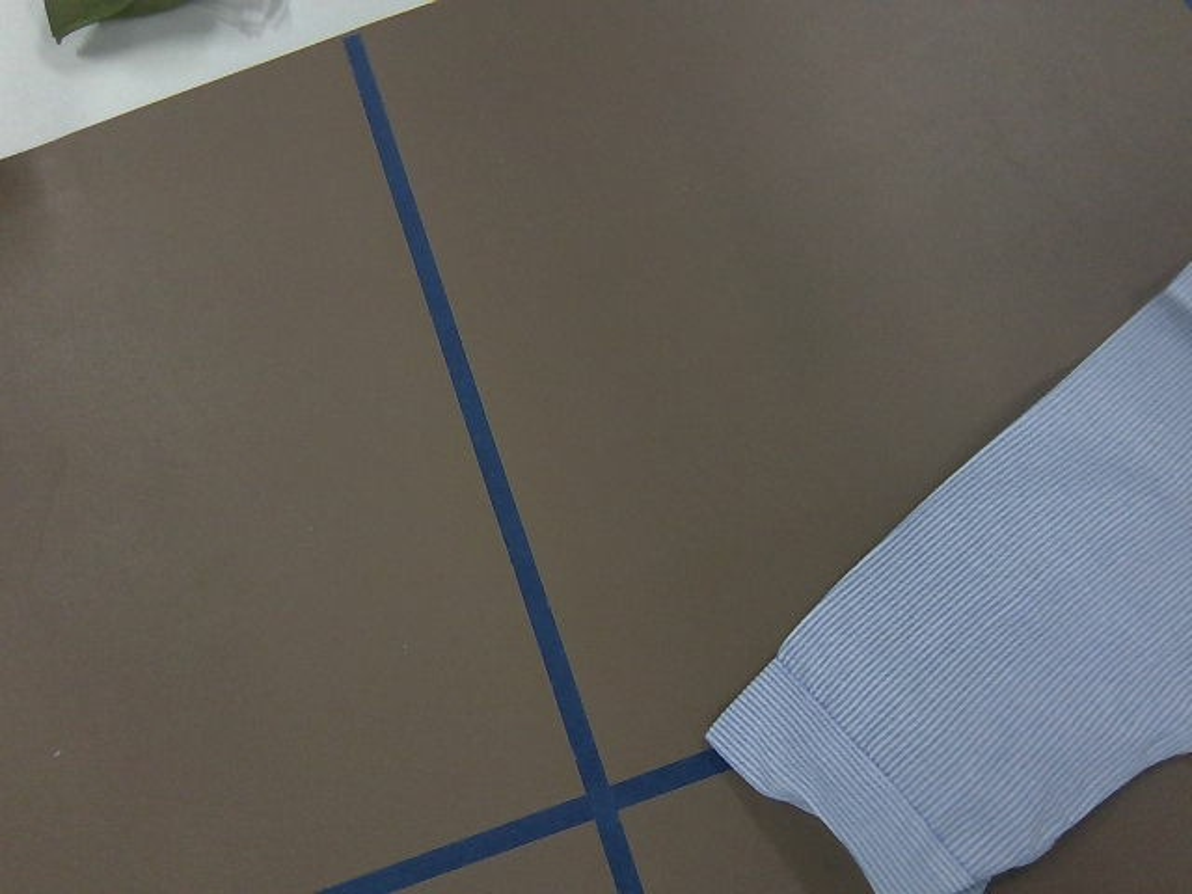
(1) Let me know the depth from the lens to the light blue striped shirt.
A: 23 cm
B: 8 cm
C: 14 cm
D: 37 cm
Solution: D
